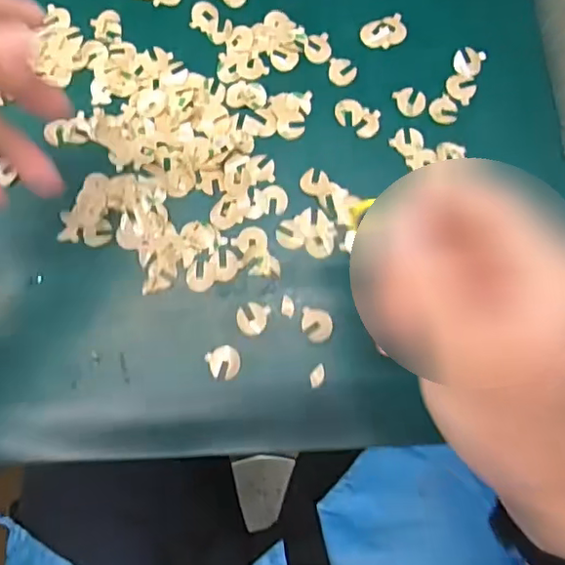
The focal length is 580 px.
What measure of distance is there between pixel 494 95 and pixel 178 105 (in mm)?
195

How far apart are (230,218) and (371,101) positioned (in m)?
0.114

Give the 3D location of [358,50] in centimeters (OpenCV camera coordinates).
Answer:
(4.8, -14.9, 35.7)

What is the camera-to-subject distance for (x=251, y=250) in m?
0.344

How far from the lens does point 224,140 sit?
13.61 inches

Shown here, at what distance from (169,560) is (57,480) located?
122 mm

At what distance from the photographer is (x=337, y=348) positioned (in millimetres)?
339

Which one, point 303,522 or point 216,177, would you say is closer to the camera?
point 216,177

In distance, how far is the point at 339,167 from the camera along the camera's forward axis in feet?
1.143

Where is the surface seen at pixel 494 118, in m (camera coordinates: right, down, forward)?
(0.127, -0.101, 0.349)

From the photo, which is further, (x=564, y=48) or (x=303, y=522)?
(x=303, y=522)

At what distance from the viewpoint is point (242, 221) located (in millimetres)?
346

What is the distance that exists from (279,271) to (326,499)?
0.828ft

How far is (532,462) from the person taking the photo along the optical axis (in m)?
0.233

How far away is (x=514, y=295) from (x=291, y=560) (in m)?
0.332

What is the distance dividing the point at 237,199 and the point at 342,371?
11.6cm

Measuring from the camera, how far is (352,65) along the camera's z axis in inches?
13.97

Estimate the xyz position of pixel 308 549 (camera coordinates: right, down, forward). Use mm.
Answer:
(18, 199, 473)

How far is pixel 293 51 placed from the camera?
0.354 m

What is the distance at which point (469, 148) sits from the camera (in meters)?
0.352

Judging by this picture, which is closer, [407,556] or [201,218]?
[201,218]
